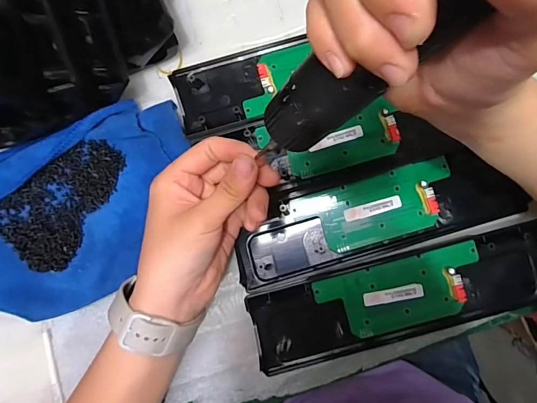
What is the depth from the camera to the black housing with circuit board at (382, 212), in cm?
32.2
